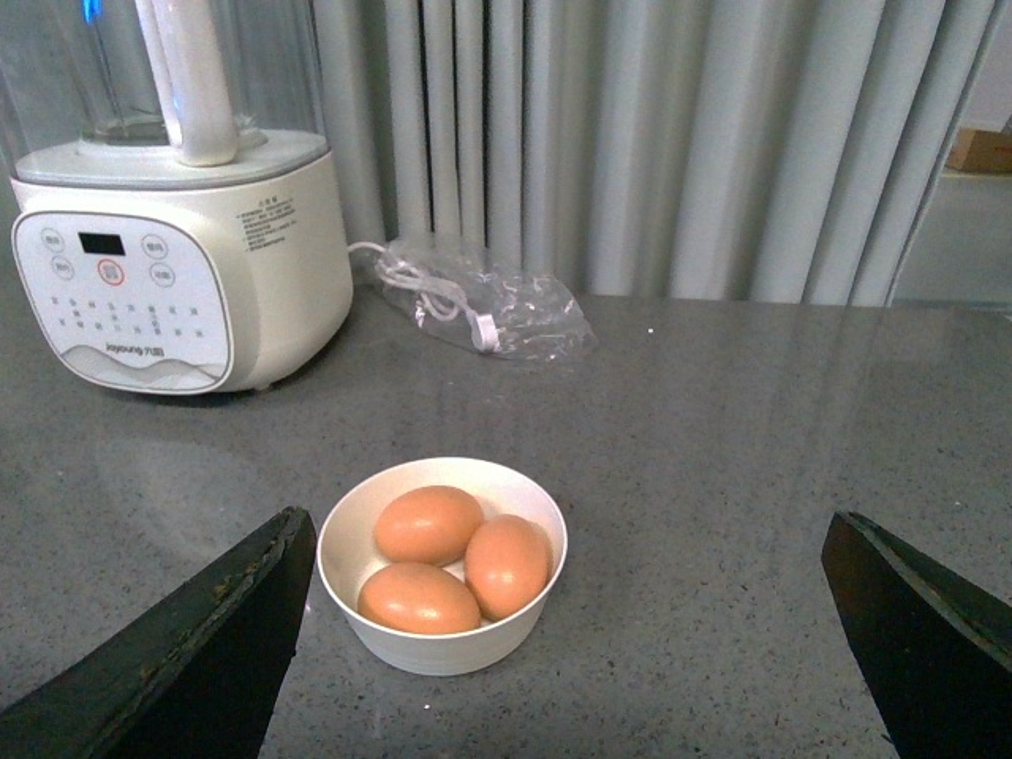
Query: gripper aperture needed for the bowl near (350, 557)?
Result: 11 centimeters wide.
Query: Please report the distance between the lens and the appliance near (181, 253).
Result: I'd say 41 centimeters.
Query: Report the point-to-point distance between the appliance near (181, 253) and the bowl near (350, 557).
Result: Best guess: 23 centimeters.
